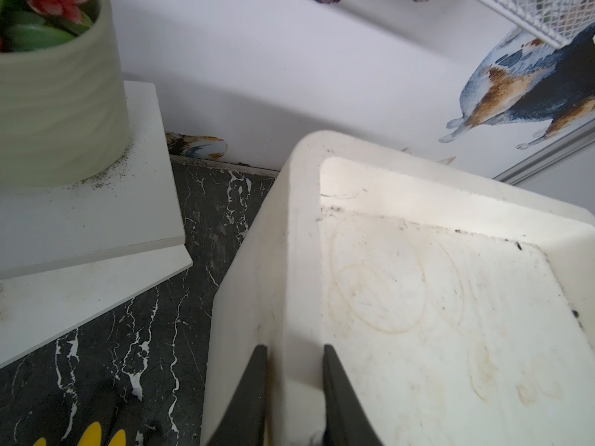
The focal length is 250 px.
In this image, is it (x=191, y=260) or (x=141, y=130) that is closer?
(x=141, y=130)

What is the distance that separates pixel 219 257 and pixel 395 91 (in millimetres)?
323

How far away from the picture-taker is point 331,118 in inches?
14.59

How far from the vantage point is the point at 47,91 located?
10.9 cm

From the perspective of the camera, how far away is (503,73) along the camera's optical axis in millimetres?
337

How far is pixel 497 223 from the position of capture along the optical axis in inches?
6.68

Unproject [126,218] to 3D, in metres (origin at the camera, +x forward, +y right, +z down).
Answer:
(0.165, -0.113, -0.003)

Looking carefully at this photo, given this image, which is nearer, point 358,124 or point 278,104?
point 278,104

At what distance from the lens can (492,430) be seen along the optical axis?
0.423ft

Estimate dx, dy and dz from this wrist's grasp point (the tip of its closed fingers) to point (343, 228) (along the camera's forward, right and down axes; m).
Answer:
(0.048, 0.027, -0.046)

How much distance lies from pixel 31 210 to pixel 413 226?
0.766 feet

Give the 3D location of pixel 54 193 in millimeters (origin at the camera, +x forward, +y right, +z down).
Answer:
(155, -152, -17)

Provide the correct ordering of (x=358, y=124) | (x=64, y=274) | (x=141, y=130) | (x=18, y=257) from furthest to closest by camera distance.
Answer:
(x=358, y=124) → (x=64, y=274) → (x=141, y=130) → (x=18, y=257)

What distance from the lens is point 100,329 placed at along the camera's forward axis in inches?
10.34

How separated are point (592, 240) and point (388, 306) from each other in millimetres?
175

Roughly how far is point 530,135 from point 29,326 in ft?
2.506

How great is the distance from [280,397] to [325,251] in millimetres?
72

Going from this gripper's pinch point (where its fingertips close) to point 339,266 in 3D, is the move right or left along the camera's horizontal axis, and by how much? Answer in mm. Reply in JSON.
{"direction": "right", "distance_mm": 23}

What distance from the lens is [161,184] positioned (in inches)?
7.22

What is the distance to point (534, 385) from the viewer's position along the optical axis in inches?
5.87

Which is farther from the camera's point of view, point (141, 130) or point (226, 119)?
point (226, 119)

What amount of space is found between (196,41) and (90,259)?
22.4 centimetres

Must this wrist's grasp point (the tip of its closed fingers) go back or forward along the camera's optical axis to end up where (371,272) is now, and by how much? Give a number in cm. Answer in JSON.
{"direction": "forward", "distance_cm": 4.5}

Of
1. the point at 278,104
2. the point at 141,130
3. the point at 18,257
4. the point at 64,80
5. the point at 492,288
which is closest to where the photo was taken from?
the point at 64,80

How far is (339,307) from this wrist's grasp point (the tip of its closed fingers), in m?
0.040

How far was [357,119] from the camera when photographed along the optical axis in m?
0.377

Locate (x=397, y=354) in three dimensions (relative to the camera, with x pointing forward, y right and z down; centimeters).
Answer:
(12.8, 5.1, 6.3)
